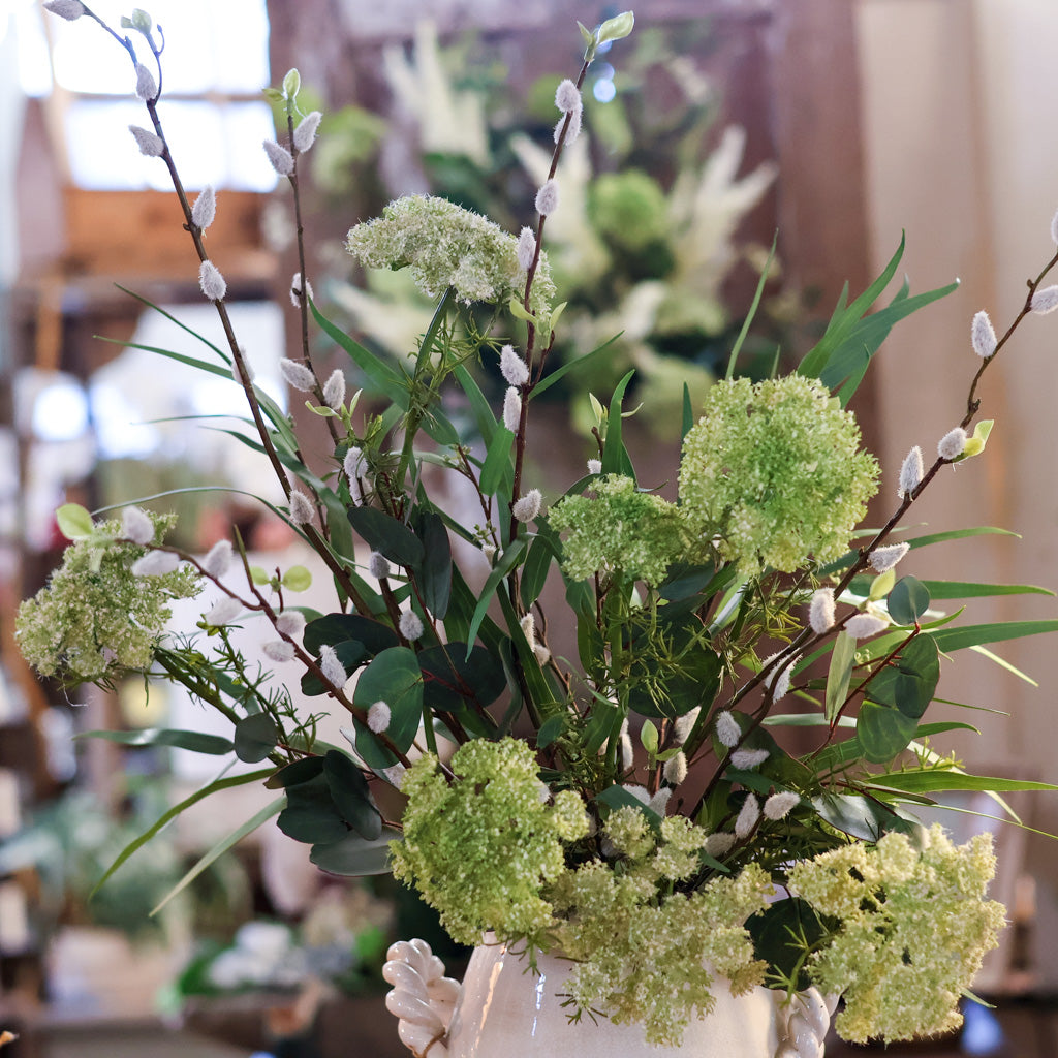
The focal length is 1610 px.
Query: Checking: how far is the long narrow green leaf near x=176, y=812 from my camera right now? Tell me briefly.
Result: The long narrow green leaf near x=176, y=812 has a depth from the camera of 97.9 cm.
Query: Set the gripper width for the green hydrangea bloom near x=902, y=930: how wide is it? Tell me briefly.
Result: Edge to edge, the green hydrangea bloom near x=902, y=930 spans 11.3 cm.
Query: what is distance of the round eucalyptus leaf near x=355, y=853 to the camera
Tell me briefly.
Result: The round eucalyptus leaf near x=355, y=853 has a depth from the camera of 96.7 cm.
